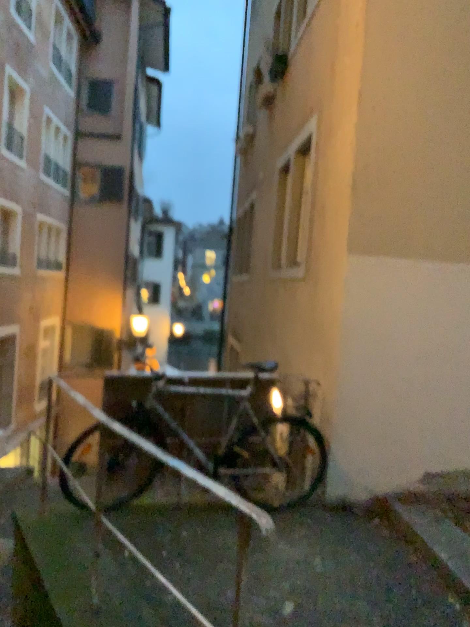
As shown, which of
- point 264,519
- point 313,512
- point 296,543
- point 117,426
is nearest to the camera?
point 264,519

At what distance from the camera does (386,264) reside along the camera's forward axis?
3809 mm

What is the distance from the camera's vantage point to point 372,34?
12.4 ft

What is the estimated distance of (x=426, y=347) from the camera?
12.7ft

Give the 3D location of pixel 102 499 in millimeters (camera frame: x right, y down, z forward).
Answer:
(-868, 1276, 3492)

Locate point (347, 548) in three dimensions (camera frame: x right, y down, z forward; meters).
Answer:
(0.69, 1.47, 3.22)

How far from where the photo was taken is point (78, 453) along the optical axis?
327 cm

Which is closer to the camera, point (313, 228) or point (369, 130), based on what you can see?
point (369, 130)

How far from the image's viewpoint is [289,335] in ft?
15.9

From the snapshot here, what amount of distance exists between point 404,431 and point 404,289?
104 centimetres

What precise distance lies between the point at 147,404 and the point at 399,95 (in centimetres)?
281

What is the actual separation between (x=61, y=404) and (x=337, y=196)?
8.13 ft

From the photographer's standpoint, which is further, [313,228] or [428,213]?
[313,228]

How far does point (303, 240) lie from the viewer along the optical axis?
15.9 ft

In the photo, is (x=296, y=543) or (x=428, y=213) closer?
(x=296, y=543)

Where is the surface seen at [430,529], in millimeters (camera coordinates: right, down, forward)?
(1254, 1417, 3365)

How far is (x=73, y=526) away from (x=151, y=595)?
79cm

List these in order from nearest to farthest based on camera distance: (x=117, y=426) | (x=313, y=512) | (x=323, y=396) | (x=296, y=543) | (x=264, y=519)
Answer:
(x=264, y=519)
(x=117, y=426)
(x=296, y=543)
(x=313, y=512)
(x=323, y=396)

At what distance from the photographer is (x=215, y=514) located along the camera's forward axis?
3.62 metres

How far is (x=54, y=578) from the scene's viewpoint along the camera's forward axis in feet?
9.04

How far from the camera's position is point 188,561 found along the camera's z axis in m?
2.96

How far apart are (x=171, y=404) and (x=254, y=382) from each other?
2.03 feet

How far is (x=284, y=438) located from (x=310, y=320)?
119 cm
